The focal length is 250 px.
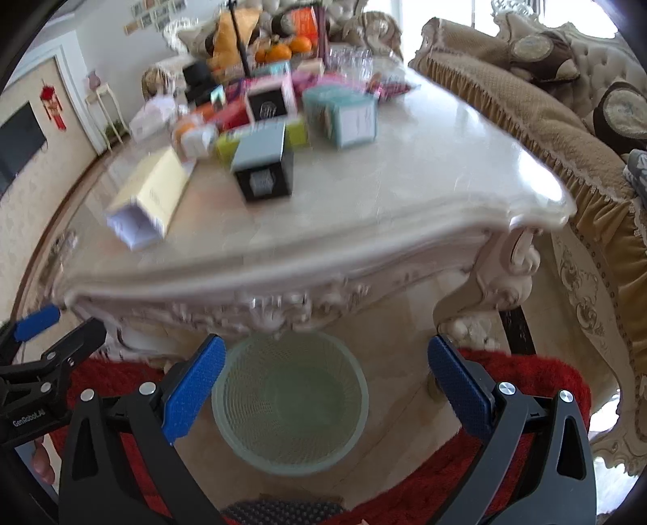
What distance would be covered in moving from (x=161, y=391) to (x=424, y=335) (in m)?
0.624

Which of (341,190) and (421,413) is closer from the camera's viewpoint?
(341,190)

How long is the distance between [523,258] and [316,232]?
0.279m

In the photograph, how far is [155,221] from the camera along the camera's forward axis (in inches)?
6.87

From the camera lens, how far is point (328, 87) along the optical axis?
0.230 m

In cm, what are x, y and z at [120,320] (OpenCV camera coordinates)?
(-36.8, 9.7, 31.6)

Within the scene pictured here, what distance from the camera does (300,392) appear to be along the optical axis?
47.5cm

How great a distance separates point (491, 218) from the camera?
0.584 feet

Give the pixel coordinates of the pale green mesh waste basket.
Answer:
(291,408)

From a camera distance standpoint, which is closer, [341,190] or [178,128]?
[341,190]

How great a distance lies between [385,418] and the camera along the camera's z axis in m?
0.485

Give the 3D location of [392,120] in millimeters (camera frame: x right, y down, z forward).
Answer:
(80, -183, 266)

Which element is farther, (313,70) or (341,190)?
(313,70)

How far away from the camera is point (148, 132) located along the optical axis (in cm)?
39.6

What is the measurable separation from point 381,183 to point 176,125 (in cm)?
30.6

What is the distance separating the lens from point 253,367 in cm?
41.9

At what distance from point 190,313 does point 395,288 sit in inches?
10.60

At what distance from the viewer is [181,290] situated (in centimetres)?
17.2
